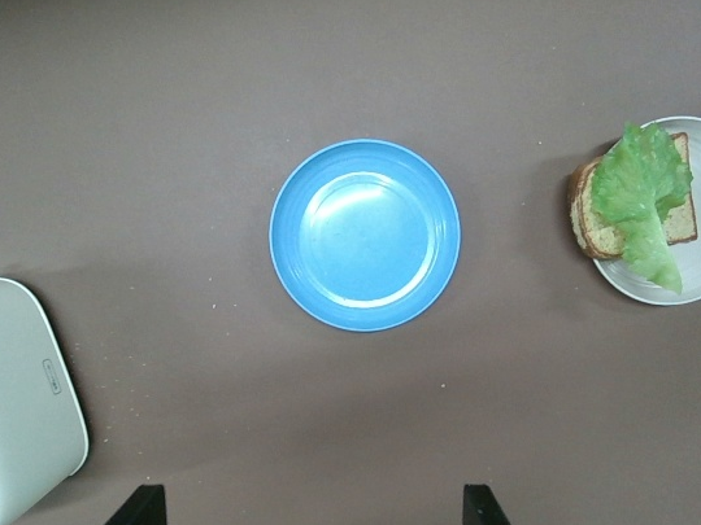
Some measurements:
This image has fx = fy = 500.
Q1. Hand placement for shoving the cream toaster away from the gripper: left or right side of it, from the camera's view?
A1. right

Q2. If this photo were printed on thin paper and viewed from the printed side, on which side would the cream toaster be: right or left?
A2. left

